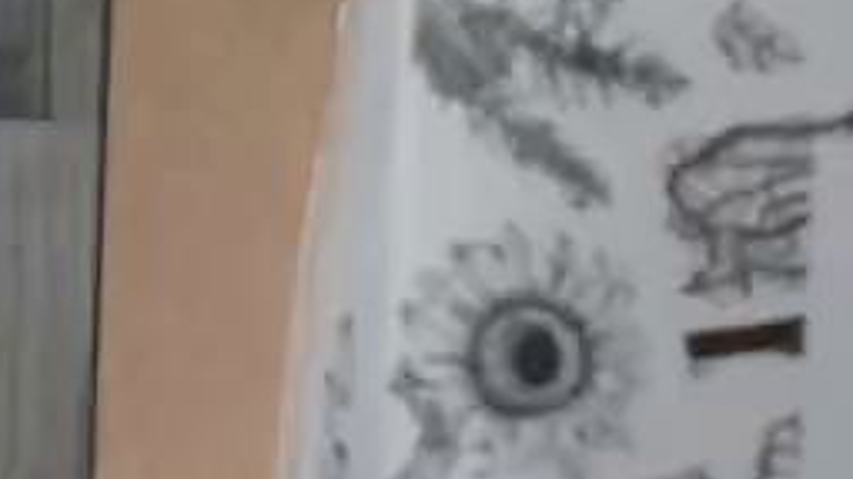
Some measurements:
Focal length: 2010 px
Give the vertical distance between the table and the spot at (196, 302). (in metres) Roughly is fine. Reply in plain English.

Measured up from the table, the spot at (196, 302) is at 0.00 m.

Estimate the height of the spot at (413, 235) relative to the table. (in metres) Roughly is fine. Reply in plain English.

Measured up from the table, the spot at (413, 235) is at 0.18 m.

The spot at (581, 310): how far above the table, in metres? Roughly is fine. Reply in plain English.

Measured up from the table, the spot at (581, 310) is at 0.18 m.

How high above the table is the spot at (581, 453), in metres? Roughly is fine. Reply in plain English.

The spot at (581, 453) is 0.18 m above the table.

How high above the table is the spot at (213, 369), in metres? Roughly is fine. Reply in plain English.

Measured up from the table, the spot at (213, 369) is at 0.00 m.

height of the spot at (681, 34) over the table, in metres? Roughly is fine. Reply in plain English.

Measured up from the table, the spot at (681, 34) is at 0.18 m.

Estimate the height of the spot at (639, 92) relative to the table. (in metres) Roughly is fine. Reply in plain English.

Measured up from the table, the spot at (639, 92) is at 0.18 m.

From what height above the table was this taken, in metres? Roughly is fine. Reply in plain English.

The camera is 0.30 m above the table.

